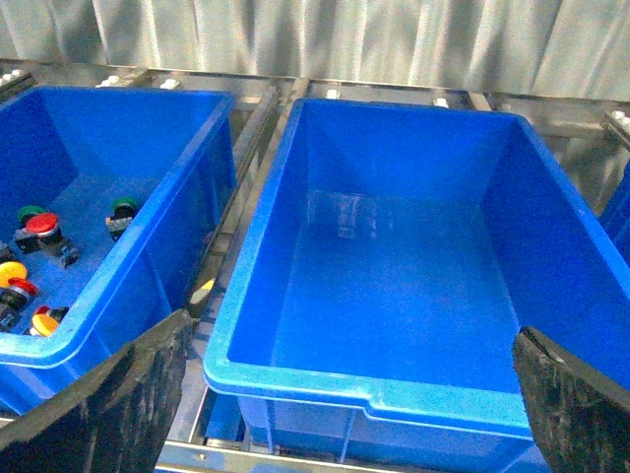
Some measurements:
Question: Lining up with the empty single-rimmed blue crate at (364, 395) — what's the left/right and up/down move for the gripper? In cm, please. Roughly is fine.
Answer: 2 cm right, 14 cm down

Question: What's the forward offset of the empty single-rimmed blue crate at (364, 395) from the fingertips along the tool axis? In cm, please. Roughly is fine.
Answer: roughly 9 cm

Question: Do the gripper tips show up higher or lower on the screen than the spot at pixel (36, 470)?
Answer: higher

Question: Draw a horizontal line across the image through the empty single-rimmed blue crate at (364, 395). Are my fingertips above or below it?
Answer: above

